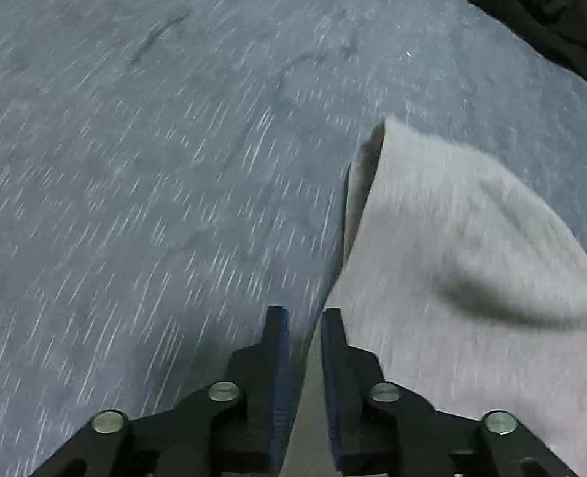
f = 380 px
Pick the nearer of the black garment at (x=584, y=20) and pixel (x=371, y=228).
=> pixel (x=371, y=228)
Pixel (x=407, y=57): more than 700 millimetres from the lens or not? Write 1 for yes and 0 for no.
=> 0
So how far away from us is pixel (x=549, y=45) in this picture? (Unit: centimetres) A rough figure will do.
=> 40 centimetres
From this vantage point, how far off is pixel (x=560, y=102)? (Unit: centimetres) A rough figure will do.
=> 36 centimetres
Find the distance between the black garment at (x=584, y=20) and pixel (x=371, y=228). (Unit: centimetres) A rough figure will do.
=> 55 centimetres
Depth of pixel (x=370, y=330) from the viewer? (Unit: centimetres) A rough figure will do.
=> 18 centimetres
